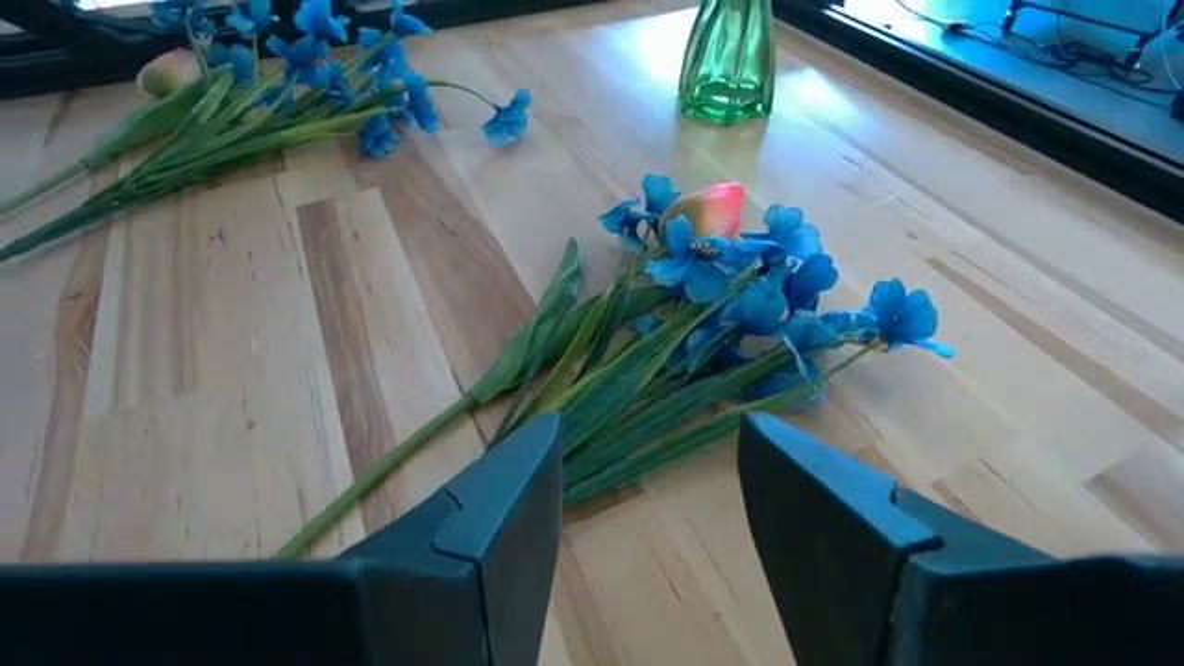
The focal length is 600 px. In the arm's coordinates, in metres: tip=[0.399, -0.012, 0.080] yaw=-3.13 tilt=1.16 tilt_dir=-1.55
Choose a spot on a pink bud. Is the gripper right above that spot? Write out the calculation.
Pink bud: at (171, 73)
Spot straight below the gripper: (647, 623)
Gap right in the picture ≈ -0.282 m
Gap up in the picture ≈ 0.313 m
Picture right, in the arm's axes = (cos(yaw), sin(yaw)) = (cos(-3.13), sin(-3.13)) = (-1.000, -0.012)
Picture up, in the arm's axes = (-sin(yaw), cos(yaw)) = (0.012, -1.000)
Move = gap right × picture right + gap up × picture up = -0.282 × (-1.000, -0.012) + 0.313 × (0.012, -1.000) = (0.286, -0.310) m
Target = tip + move = (0.399, -0.012) + (0.286, -0.310) = (0.685, -0.322) m
Distance to move = √(0.286² + (-0.310)²) = 0.422 m
Lined up (within 0.02 m)? 0.422 ≥ 0.02, so no
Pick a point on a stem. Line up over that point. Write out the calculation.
Stem: at (393, 459)
Spot straight below the gripper: (647, 623)
Gap right in the picture ≈ -0.086 m
Gap up in the picture ≈ 0.054 m
Picture right, in the arm's axes = (cos(yaw), sin(yaw)) = (cos(-3.13), sin(-3.13)) = (-1.000, -0.012)
Picture up, in the arm's axes = (-sin(yaw), cos(yaw)) = (0.012, -1.000)
Move = gap right × picture right + gap up × picture up = -0.086 × (-1.000, -0.012) + 0.054 × (0.012, -1.000) = (0.087, -0.053) m
Target = tip + move = (0.399, -0.012) + (0.087, -0.053) = (0.486, -0.065) m
Distance to move = √(0.087² + (-0.053)²) = 0.102 m
Lined up already (within 0.02 m)? 0.102 ≥ 0.02, so no
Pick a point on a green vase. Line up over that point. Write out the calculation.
Green vase: at (726, 84)
Spot straight below the gripper: (647, 623)
Gap right in the picture ≈ 0.063 m
Gap up in the picture ≈ 0.309 m
Picture right, in the arm's axes = (cos(yaw), sin(yaw)) = (cos(-3.13), sin(-3.13)) = (-1.000, -0.012)
Picture up, in the arm's axes = (-sin(yaw), cos(yaw)) = (0.012, -1.000)
Move = gap right × picture right + gap up × picture up = 0.063 × (-1.000, -0.012) + 0.309 × (0.012, -1.000) = (-0.059, -0.310) m
Target = tip + move = (0.399, -0.012) + (-0.059, -0.310) = (0.340, -0.322) m
Distance to move = √((-0.059)² + (-0.310)²) = 0.316 m
Lined up already (within 0.02 m)? 0.316 ≥ 0.02, so no
